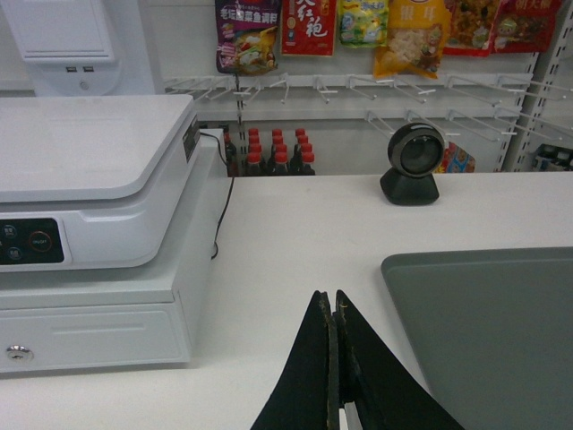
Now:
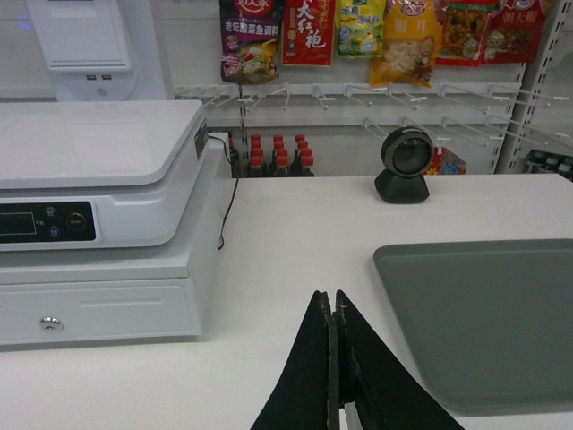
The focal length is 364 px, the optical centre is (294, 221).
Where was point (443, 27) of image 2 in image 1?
[452, 14]
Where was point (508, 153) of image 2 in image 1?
[517, 147]
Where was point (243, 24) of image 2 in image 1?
[239, 11]
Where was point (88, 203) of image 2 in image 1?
[53, 220]
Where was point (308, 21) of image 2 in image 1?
[308, 8]
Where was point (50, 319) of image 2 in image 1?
[18, 347]
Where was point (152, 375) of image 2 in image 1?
[135, 410]
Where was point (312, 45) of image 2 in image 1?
[313, 33]
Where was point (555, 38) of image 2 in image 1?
[570, 26]
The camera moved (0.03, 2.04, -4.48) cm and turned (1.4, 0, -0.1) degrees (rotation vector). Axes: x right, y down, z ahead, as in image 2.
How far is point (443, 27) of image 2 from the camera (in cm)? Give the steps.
Match in image 1: (452, 14)
Lens distortion: small
Without the rotation = (452, 14) rotated by (-1.4, 0, 0.1) degrees = (450, 26)
Shift in x = 450 - 443 = 7 px, too small to triangulate
Estimated depth ≈ 100.7 cm
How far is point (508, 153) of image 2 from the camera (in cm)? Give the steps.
Match in image 1: (517, 147)
Lens distortion: small
Without the rotation = (517, 147) rotated by (-1.4, 0, 0.1) degrees = (516, 157)
Shift in x = 516 - 508 = 8 px, too small to triangulate
Estimated depth ≈ 126.5 cm
